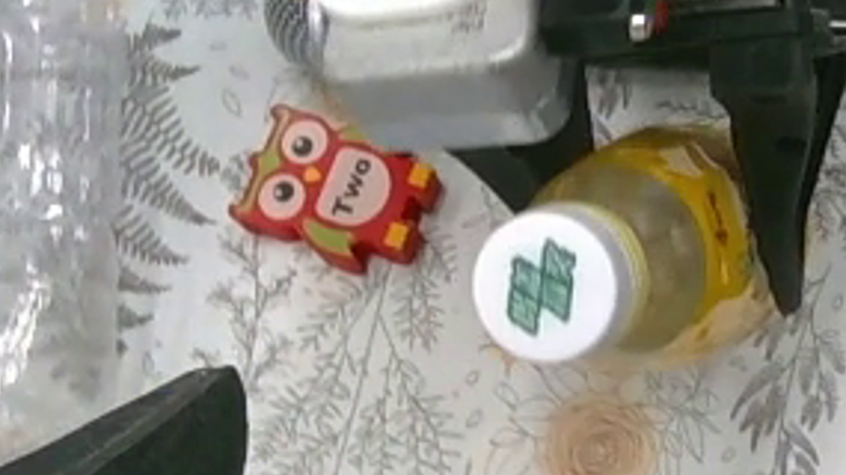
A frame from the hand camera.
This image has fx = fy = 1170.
If the picture loses rows of pixels from its top, does the white cap near (556, 274) outlast the bottle near (16, 369)?
no

To put the bottle near (16, 369) on the opposite side of the white cap near (556, 274) in the camera's view, should it be moved left or right?
right

Sliding a ruler held flat across the picture from its bottom edge upward, which of the bottle near (16, 369) or the white cap near (556, 274) does the ruler reach first?
the bottle

Should a person facing the camera turn right to look at the white cap near (556, 274)?
no

For an observer way out past the bottle near (16, 369) and the white cap near (556, 274), facing the camera, which would be the foreground object, the white cap near (556, 274) or the bottle near (16, 369)?
the bottle

